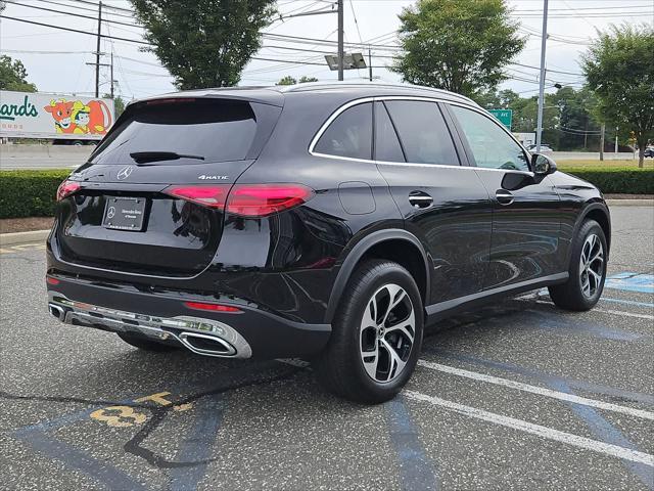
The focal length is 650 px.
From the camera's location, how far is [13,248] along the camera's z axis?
30.6ft

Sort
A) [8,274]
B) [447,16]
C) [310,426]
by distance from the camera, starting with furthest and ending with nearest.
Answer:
[447,16], [8,274], [310,426]

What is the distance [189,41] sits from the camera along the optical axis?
19062 millimetres

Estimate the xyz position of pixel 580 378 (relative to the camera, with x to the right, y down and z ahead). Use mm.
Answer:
(1531, 804, 3900)

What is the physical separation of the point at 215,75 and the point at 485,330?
54.3ft

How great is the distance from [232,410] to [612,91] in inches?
842

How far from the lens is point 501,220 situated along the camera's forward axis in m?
4.38

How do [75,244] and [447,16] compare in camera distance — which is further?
[447,16]

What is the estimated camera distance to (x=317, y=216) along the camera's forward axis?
3.07m

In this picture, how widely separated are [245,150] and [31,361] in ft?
7.46

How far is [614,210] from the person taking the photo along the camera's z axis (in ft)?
51.8

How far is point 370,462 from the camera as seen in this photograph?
2828 millimetres

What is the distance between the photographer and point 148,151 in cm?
337

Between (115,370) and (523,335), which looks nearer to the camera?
(115,370)

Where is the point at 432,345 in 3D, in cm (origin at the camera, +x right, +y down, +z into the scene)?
(75, 71, 459)

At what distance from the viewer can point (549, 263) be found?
4.97 meters

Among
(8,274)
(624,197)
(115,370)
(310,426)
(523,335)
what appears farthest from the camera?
(624,197)

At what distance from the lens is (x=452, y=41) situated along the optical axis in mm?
25875

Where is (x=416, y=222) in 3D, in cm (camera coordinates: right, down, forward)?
(50, -13, 363)

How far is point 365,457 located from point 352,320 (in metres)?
0.66

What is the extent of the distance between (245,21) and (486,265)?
17190mm

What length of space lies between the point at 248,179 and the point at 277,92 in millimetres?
699

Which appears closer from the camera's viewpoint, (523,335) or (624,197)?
(523,335)
